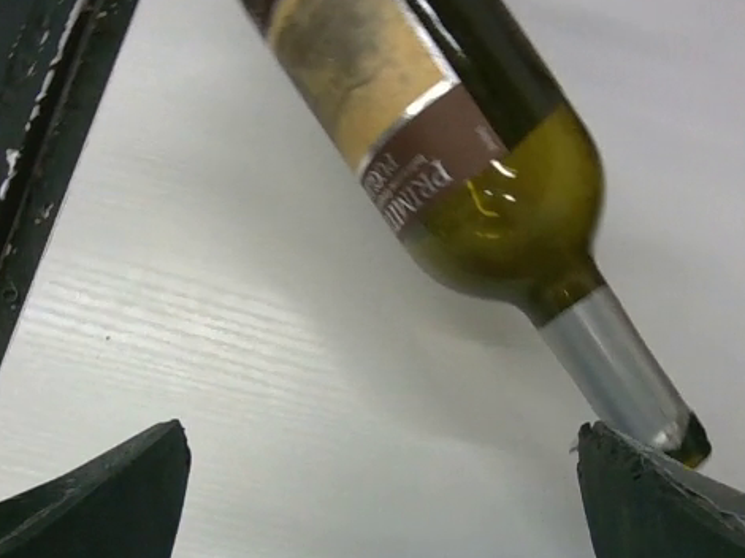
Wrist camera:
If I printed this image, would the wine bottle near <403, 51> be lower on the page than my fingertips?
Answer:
No.
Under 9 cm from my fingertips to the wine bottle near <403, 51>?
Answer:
No.
